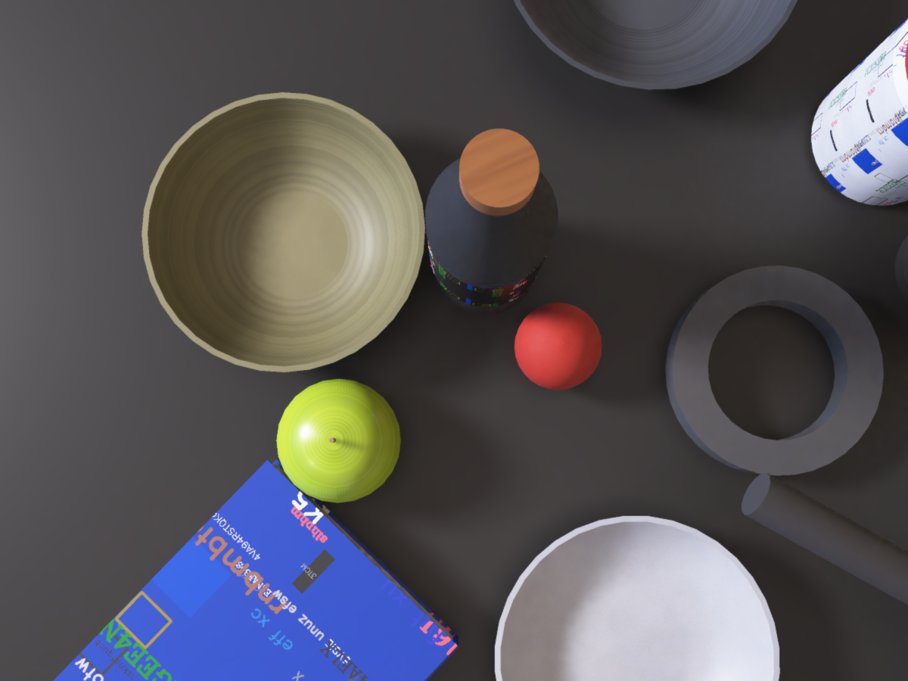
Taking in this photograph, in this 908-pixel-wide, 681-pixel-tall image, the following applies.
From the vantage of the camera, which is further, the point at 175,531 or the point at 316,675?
the point at 175,531

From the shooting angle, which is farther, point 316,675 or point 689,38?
point 689,38

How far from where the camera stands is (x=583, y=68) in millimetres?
643

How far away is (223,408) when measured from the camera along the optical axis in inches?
26.60

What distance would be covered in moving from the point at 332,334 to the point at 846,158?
0.29m

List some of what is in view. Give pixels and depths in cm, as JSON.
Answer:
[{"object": "bottle", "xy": [490, 223], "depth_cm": 48.5}]

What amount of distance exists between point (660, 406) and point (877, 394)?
0.12 m

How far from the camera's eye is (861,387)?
0.65 m

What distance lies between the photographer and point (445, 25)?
2.281ft

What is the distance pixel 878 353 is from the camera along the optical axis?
0.65 m

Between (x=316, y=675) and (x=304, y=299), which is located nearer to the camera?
(x=316, y=675)

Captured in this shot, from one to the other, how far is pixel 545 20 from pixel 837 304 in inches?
8.78

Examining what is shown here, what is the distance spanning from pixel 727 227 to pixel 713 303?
0.178 feet

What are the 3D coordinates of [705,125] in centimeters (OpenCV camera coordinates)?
(14.4, -12.3, 69.0)

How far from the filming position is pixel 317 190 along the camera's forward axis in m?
0.68

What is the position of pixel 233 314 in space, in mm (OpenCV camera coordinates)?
(-121, -14, 666)

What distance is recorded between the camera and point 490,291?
0.58 metres

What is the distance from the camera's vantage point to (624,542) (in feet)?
2.14
